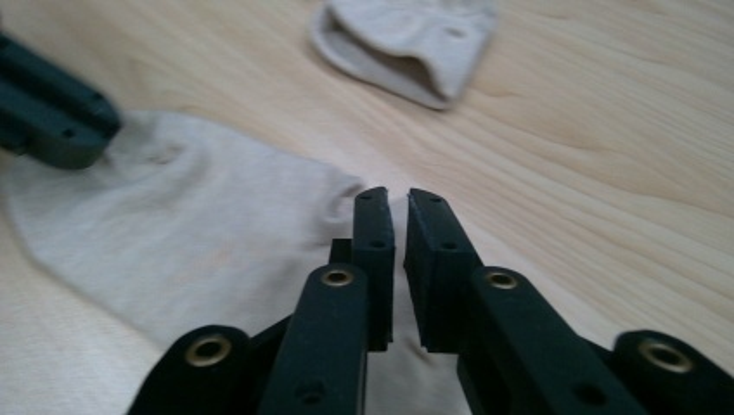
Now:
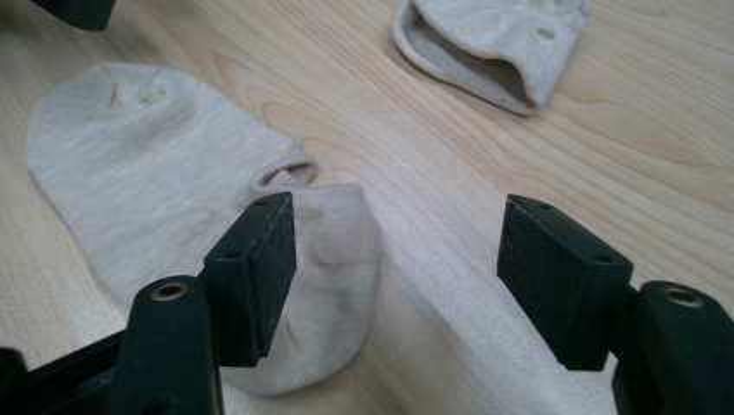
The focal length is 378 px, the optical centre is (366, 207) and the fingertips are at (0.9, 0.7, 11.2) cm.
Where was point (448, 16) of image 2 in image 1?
[362, 18]
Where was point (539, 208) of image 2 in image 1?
[429, 201]
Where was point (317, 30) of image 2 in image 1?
[237, 34]
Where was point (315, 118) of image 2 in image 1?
[234, 120]
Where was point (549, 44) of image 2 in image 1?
[458, 42]
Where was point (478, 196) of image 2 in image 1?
[395, 187]
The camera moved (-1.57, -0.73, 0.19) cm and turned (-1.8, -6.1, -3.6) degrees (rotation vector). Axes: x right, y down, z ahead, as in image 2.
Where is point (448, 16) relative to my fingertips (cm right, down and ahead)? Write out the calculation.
Match in image 1: (362, 18)
Lens distortion: small
Without the rotation = (362, 18) rotated by (1.8, 6.1, 3.6) degrees = (415, 3)
Parallax in x = 415 - 448 = -33 px
Pixels from centre = 415 - 366 = 49 px
Depth = (focal length · move right - pixels from centre · move ahead) / parallax = (378 · (-1.57) - 49 · 0.19) / (-33) = (-593.46 - 9.31) / (-33) = -602.77 / (-33) = 18.3 cm
Right of the camera = (x - centre x) · depth / focal length = (448 - 366) · 18.3 / 378 = 4.0 cm
Down from the camera = (y - centre y) · depth / focal length = (16 - 207) · 18.3 / 378 = -9.2 cm
Offset = (right, down, depth) - fingertips = (4.0, -9.2, 18.3) - (0.9, 0.7, 11.2) = (3.1, -9.9, 7.1) cm
Between the fingers? no
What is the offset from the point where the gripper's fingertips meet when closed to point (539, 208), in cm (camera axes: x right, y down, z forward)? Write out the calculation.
Match in image 1: (429, 201)
Lens distortion: small
Without the rotation = (429, 201) rotated by (1.8, 6.1, 3.6) degrees = (472, 194)
Parallax in x = 472 - 539 = -67 px
Pixels from centre = 472 - 366 = 106 px
Depth = (focal length · move right - pixels from centre · move ahead) / parallax = (378 · (-1.57) - 106 · 0.19) / (-67) = (-593.46 - 20.14) / (-67) = -613.6 / (-67) = 9.2 cm
Right of the camera = (x - centre x) · depth / focal length = (539 - 366) · 9.2 / 378 = 4.2 cm
Down from the camera = (y - centre y) · depth / focal length = (208 - 207) · 9.2 / 378 = 0.0 cm
Offset = (right, down, depth) - fingertips = (4.2, 0.0, 9.2) - (0.9, 0.7, 11.2) = (3.3, -0.7, -2.0) cm
Between the fingers? maybe
